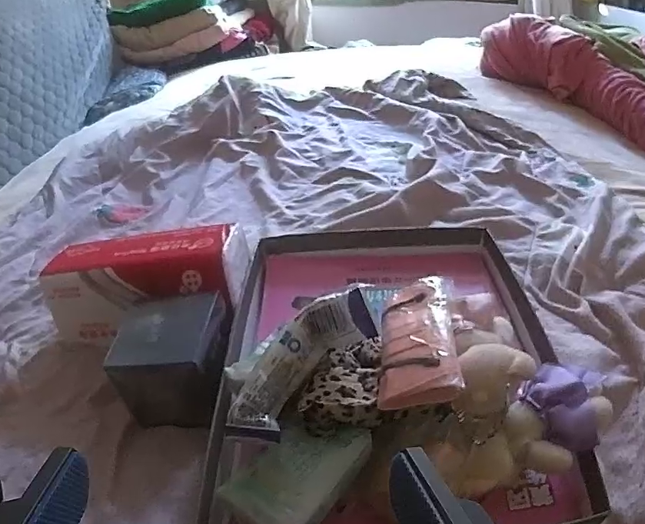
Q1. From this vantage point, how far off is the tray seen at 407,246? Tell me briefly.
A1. I'd estimate 18.1 inches.

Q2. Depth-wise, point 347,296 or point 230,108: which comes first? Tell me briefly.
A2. Point 347,296 is nearer the lens.

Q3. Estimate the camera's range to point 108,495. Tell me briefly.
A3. I'd estimate 10.0 inches.

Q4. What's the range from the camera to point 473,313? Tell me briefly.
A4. The camera is 10.9 inches from point 473,313.

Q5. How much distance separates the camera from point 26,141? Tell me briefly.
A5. Maybe 41.3 inches.

